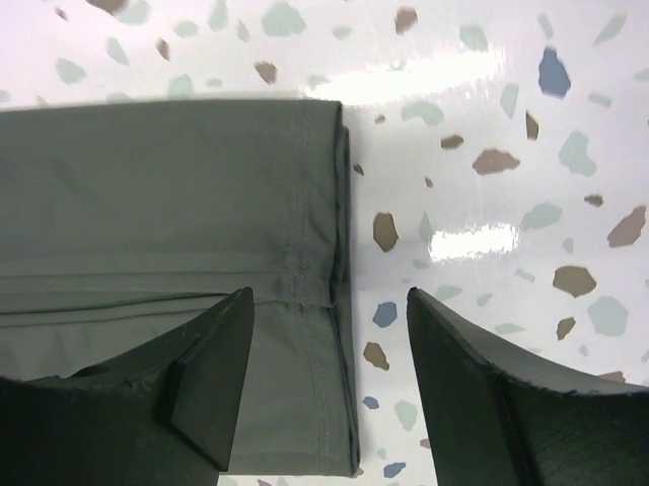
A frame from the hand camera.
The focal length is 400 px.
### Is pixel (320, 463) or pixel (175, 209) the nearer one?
Closer: pixel (175, 209)

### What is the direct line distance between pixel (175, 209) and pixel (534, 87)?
Looks like 185 mm.

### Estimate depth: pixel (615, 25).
Maybe 168 mm.

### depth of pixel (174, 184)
Around 208 mm.

